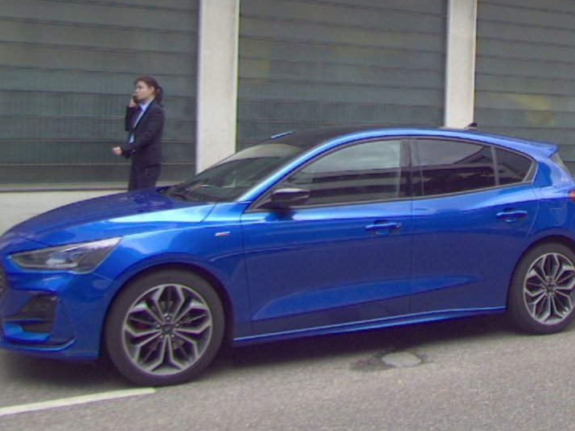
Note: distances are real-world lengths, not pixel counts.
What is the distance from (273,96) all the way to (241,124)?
0.50 metres

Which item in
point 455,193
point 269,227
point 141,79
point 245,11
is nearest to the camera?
point 269,227

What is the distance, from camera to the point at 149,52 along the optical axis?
29.3 feet

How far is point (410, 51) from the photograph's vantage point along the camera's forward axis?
10.2m

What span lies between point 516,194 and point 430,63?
16.9 feet

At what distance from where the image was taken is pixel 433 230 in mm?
5259

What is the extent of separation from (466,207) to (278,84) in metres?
4.75

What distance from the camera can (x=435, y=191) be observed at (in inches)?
208

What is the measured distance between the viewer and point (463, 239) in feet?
17.4

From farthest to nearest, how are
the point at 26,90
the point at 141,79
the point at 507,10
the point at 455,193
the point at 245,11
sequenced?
1. the point at 507,10
2. the point at 245,11
3. the point at 26,90
4. the point at 141,79
5. the point at 455,193

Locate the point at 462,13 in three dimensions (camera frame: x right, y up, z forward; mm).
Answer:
(2355, 2614, 10298)

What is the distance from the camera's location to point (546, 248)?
553 centimetres

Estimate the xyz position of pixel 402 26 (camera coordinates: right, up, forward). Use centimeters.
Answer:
(150, 237, 1007)

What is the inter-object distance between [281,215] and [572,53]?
7971 mm

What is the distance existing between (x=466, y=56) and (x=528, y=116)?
5.20 ft

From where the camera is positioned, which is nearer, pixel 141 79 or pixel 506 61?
pixel 141 79

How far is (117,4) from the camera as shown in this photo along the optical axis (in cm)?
871

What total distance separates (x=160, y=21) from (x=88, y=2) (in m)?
0.78

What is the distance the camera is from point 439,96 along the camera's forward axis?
10.4 metres

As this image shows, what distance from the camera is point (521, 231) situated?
17.9 feet

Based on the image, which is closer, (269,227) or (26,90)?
(269,227)

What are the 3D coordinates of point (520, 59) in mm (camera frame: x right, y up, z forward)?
(3342, 2124, 10867)

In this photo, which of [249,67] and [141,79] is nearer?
[141,79]
